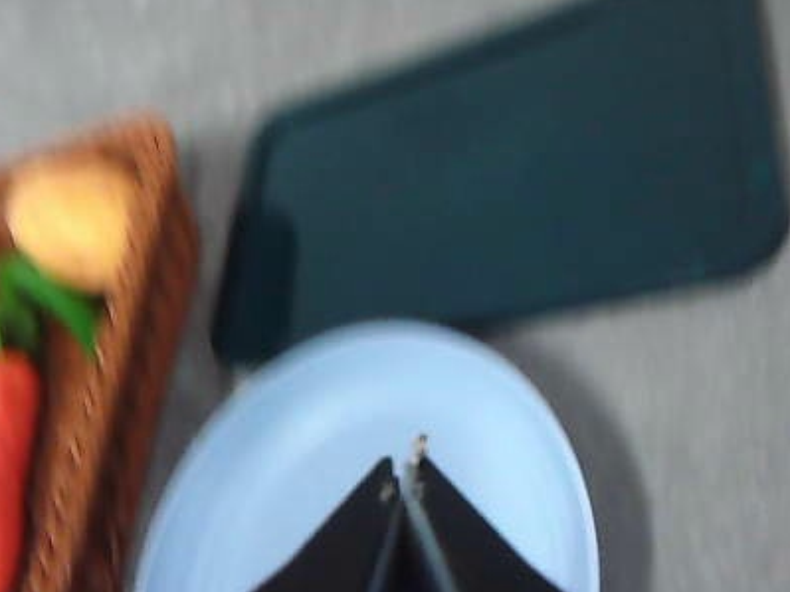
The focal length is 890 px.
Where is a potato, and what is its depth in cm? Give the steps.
Location: (64, 210)
Edges: (57, 280), (77, 163)
Size in pixels = sqrt((77 - 57)**2 + (280 - 163)**2) = 119 px
Real size ~ 5.9 cm
Depth = focal length * real size / size in pixels = 890 * 5.9 / 119 = 44.1 cm
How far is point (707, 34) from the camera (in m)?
0.356
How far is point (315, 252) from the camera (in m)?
0.422
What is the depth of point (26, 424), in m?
0.457
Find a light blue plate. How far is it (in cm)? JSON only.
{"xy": [345, 400], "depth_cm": 36.9}
